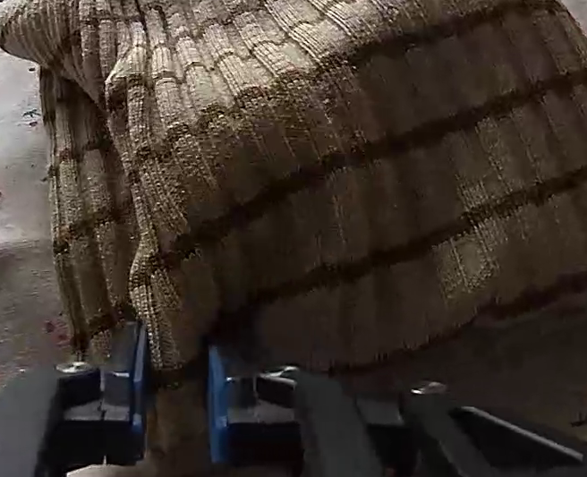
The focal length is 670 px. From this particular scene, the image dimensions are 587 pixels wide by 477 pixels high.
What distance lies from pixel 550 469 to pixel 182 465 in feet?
0.349

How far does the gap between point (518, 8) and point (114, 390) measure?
0.521 feet

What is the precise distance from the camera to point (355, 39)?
0.174 m

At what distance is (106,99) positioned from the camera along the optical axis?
0.606 feet

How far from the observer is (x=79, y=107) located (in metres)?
0.202

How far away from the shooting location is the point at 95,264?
0.567 feet

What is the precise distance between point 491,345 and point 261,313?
0.065 m

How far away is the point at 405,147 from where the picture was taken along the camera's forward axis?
168mm

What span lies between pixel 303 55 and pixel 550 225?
7.9 centimetres

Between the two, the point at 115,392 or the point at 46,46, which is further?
the point at 46,46

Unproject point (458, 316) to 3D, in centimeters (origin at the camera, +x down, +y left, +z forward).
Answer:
(1.9, -4.0, 15.7)

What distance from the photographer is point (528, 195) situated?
0.546 ft

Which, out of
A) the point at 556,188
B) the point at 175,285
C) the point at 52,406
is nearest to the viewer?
the point at 52,406

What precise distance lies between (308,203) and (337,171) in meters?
0.011

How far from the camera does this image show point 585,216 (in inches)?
6.57

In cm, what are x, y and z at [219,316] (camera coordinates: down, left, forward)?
(1.8, 1.7, 15.4)

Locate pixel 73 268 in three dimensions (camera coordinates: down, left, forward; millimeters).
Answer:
(9, 59, 173)

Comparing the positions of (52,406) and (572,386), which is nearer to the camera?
(52,406)

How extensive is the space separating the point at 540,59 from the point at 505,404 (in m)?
0.097

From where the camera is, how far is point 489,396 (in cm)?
17.2

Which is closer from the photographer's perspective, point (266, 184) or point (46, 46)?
point (266, 184)

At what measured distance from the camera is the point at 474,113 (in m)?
0.174

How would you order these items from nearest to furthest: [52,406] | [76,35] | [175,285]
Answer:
1. [52,406]
2. [175,285]
3. [76,35]
